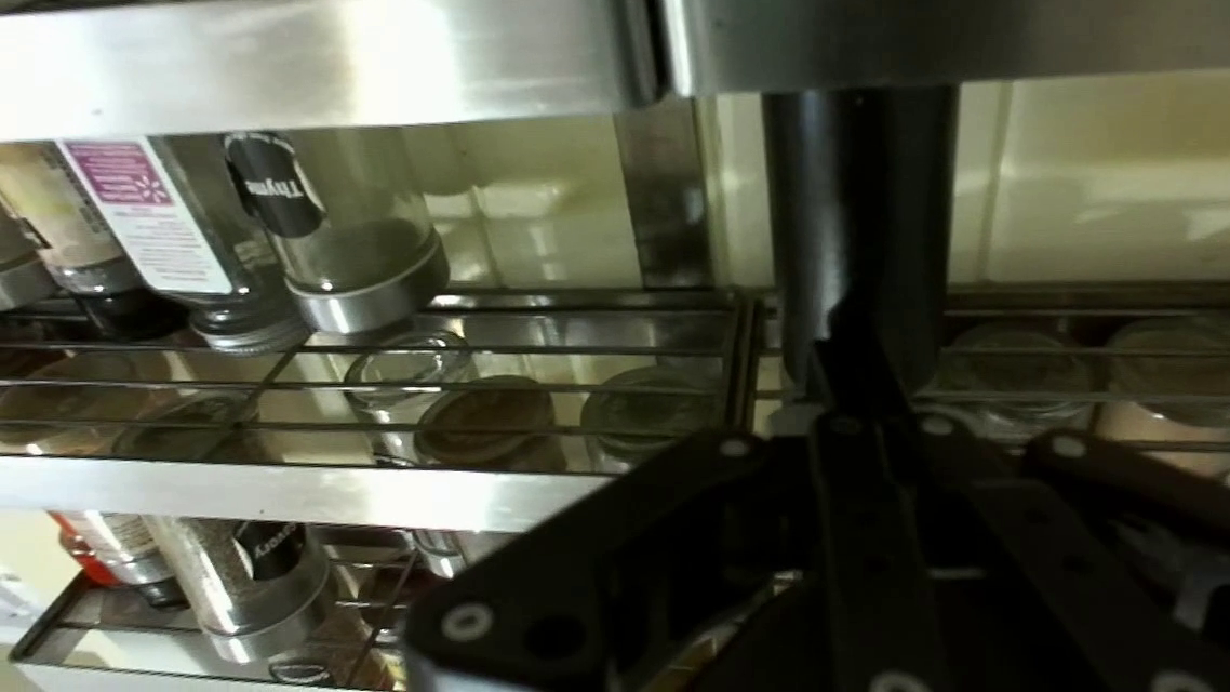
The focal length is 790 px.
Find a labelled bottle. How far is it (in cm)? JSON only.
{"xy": [324, 180], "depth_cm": 20.8}
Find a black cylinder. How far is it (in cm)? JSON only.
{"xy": [861, 142], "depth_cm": 14.5}
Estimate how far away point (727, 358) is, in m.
0.241
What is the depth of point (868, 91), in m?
0.139
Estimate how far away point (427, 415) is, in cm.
23.8
